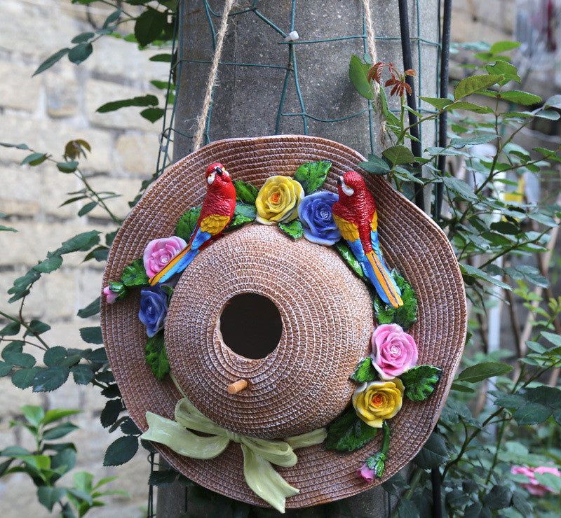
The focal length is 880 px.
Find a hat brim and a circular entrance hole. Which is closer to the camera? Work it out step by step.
Hat brim: at (401, 253), depth ~ 56.0 cm
Circular entrance hole: at (251, 325), depth ~ 65.8 cm
Compare the depths: 56.0 < 65.8
Answer: hat brim
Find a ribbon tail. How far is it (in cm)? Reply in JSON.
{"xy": [182, 438], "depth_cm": 58.8}
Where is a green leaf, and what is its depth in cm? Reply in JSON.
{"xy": [129, 103], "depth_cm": 75.9}
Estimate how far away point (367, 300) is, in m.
0.551
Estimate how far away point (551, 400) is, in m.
0.584
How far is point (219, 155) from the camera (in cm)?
57.8
